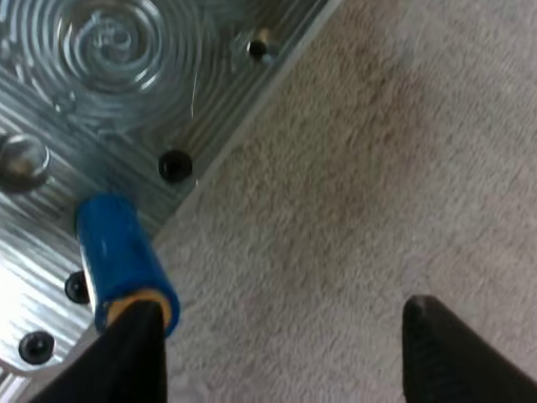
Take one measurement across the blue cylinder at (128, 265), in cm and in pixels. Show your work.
Real span ~ 1.8 cm
Edge pixels: (86, 274), (157, 260)
Apparent span = sqrt((157 - 86)**2 + (274 - 260)**2) = 72 px
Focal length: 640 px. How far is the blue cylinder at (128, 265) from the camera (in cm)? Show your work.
Distance from the camera = focal length * real span / apparent span = 640 * 1.8 / 72 = 16.0 cm
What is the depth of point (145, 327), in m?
0.099
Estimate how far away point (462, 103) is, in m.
0.291
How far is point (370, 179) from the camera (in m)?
0.281
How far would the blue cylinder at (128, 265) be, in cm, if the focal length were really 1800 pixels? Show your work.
Distance from the camera = focal length * real span / apparent span = 1800 * 1.8 / 72 = 45.0 cm
